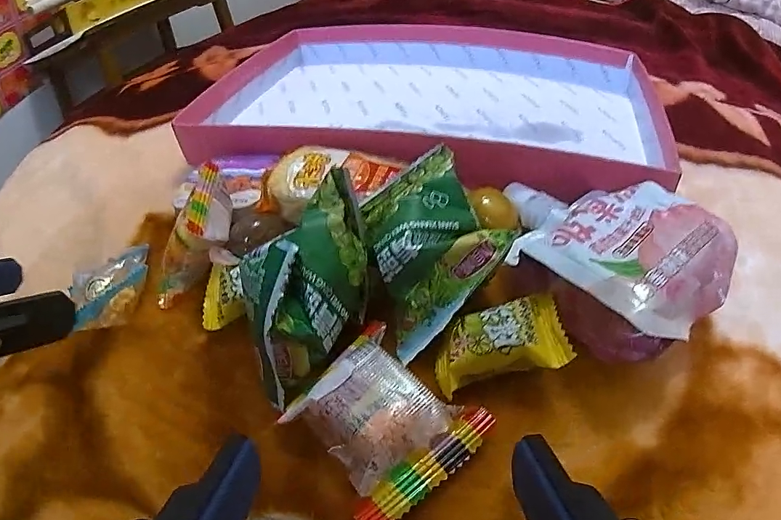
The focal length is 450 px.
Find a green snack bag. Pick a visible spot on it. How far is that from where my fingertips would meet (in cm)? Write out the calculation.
Where the fingertips would meet: at (393, 448), depth ~ 12.9 cm
Green snack bag: at (304, 285), depth ~ 13.7 cm
Ahead = object depth - fingertip depth = 13.7 - 12.9 = 0.8 cm
Right of the fingertips ~ -2.8 cm
Down from the fingertips ~ -4.9 cm
Total distance = sqrt(ahead**2 + right**2 + down**2) = sqrt(0.8**2 + (-2.8)**2 + (-4.9)**2) = 5.7 cm
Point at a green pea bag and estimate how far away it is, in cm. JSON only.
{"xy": [429, 245], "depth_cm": 14.4}
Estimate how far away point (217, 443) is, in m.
0.143
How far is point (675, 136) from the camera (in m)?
0.235
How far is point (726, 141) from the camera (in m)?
0.233
